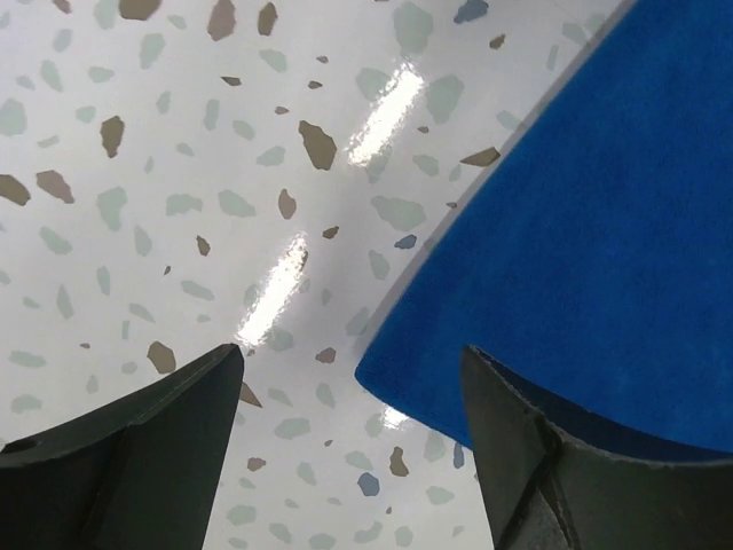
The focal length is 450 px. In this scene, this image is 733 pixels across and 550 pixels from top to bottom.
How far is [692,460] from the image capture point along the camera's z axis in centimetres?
5.7

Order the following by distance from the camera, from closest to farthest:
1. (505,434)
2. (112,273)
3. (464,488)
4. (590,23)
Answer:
(505,434) < (590,23) < (112,273) < (464,488)

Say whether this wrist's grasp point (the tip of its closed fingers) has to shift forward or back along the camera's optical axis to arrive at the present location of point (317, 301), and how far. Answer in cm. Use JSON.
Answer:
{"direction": "forward", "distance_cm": 8.3}

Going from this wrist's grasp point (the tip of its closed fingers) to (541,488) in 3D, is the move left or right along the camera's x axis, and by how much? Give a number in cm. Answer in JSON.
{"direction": "right", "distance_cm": 3.8}

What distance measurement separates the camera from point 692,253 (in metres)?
0.22

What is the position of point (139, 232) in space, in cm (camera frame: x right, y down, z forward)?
(-11.9, -2.4, 22.5)

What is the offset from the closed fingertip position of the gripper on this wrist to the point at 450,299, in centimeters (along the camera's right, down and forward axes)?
(4.7, -1.4, 7.6)

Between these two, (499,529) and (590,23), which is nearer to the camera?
(499,529)

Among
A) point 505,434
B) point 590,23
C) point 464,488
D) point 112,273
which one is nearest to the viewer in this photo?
point 505,434

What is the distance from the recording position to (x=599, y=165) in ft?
0.69

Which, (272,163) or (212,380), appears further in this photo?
(272,163)

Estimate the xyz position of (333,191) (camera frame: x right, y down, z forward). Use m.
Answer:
(-0.020, -0.042, 0.219)

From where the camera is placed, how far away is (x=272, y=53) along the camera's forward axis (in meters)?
0.20

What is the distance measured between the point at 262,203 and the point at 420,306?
94 millimetres

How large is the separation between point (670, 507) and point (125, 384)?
0.26 meters

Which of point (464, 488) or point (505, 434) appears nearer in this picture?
point (505, 434)

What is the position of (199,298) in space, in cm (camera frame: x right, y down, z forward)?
(-9.1, 1.0, 23.2)

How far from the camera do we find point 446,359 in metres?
0.23

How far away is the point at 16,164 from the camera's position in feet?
0.72

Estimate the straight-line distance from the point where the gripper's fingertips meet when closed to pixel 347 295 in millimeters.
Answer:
84

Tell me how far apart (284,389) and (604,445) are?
0.644 feet

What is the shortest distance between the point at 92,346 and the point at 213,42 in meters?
0.17

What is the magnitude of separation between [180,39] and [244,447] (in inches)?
8.34

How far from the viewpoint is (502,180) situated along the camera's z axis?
212mm

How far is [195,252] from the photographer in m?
0.23

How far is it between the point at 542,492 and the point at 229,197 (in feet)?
0.63

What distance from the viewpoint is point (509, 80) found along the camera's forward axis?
0.676ft
